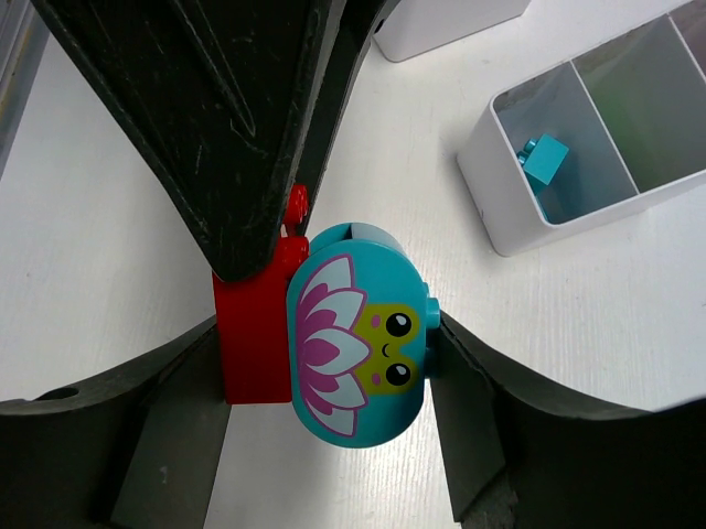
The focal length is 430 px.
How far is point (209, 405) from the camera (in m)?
0.114
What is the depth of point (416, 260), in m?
0.314
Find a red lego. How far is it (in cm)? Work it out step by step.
Position in the image: (250, 305)
Opposite edges: (214, 288), (285, 297)
Size in pixels = √((285 − 214)² + (297 − 288)²) = 72 px
Actual size ≈ 1.9 cm
Distance from the camera = focal length × actual size / size in pixels = 430 × 1.9 / 72 = 11.3 cm
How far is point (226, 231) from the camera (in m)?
0.103
